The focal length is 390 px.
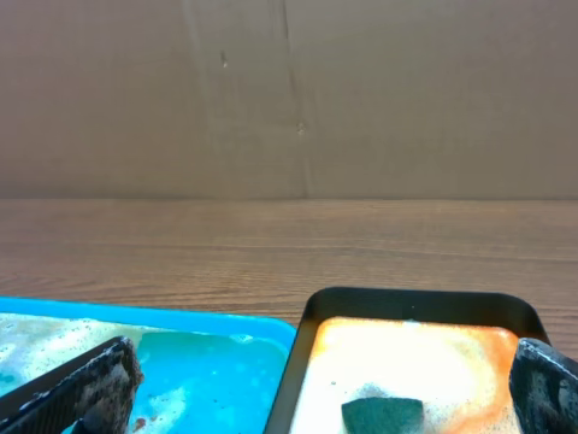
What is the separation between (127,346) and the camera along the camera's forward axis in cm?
9.5

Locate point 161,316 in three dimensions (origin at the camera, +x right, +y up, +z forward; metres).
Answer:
(-0.126, -0.099, 0.401)

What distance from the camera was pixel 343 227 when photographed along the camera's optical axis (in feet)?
1.81

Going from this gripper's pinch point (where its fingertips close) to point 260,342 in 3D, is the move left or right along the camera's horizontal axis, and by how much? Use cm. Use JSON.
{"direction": "left", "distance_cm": 3.3}

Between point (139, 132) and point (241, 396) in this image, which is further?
point (139, 132)

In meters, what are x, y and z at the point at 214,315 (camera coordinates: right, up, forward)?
(-0.071, -0.095, 0.387)

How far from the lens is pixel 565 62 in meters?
0.47

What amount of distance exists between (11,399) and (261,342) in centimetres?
30.4

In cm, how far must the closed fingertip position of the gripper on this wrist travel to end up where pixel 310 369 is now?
23.8

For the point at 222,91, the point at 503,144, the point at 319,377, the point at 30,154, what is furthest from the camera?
the point at 30,154

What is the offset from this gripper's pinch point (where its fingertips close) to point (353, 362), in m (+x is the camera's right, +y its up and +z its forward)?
(0.045, -0.084, 0.221)

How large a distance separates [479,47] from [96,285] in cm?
56.9

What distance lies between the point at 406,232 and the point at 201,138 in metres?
0.37

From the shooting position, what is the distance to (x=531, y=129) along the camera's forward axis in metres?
0.51

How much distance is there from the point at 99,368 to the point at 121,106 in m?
0.68

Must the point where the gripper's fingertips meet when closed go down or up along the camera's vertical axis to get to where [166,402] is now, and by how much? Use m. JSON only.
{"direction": "down", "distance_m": 0.110}

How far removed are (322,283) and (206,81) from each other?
37.0cm

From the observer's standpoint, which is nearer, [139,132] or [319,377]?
[319,377]

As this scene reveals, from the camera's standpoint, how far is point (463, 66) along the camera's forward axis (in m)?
0.50

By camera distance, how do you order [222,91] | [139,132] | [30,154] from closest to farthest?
[222,91]
[139,132]
[30,154]

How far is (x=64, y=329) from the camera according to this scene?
1.354ft

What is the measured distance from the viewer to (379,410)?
0.25m

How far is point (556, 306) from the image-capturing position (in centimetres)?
35.2

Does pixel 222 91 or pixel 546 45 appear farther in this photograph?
pixel 222 91

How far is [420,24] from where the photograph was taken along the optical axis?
49.4 centimetres

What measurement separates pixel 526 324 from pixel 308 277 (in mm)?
227

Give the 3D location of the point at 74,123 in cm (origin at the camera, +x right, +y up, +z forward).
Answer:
(-37.8, 16.5, 72.1)
